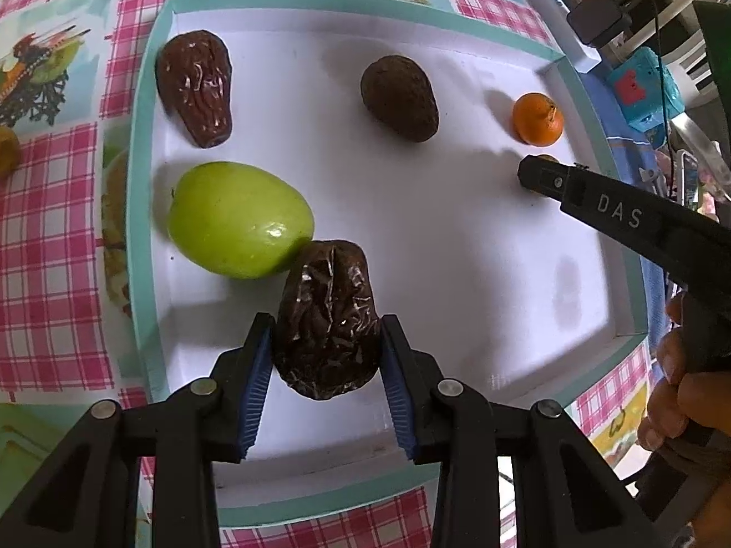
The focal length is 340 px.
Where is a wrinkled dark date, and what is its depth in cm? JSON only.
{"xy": [327, 320], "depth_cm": 10.2}
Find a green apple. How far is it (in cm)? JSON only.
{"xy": [238, 220], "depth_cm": 10.4}
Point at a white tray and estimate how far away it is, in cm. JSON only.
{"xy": [427, 264], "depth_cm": 15.5}
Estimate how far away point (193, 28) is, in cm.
15.3
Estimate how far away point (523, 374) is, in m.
0.154
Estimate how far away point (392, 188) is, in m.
0.160
